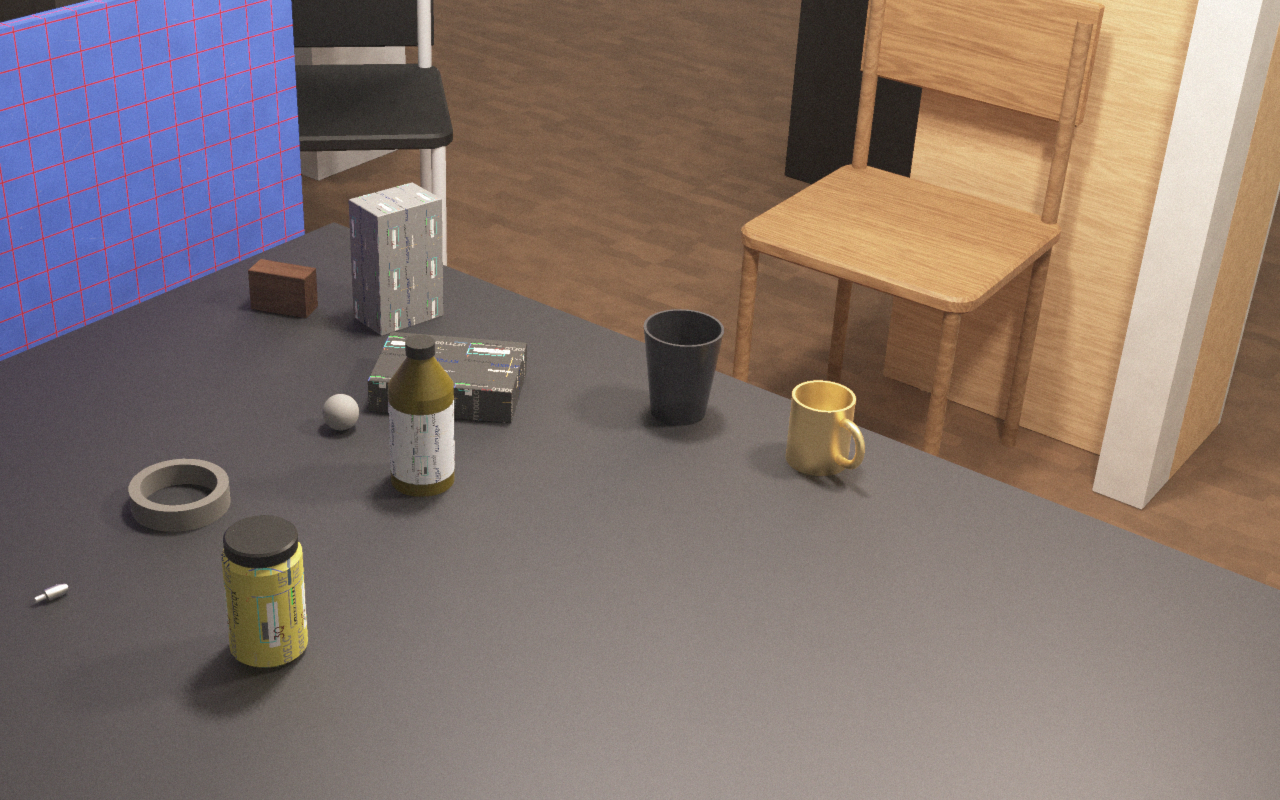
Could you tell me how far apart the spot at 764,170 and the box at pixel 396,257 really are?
Roughly 2.43 m

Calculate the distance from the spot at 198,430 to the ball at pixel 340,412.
Roughly 0.16 m

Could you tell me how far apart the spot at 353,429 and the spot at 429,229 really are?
Roughly 0.30 m

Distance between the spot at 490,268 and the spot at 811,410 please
Roughly 2.05 m

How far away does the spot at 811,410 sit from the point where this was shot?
Roughly 1.77 m

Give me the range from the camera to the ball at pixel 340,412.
Roughly 1.82 m

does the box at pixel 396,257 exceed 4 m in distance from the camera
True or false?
False

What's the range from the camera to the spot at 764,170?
Roughly 4.32 m

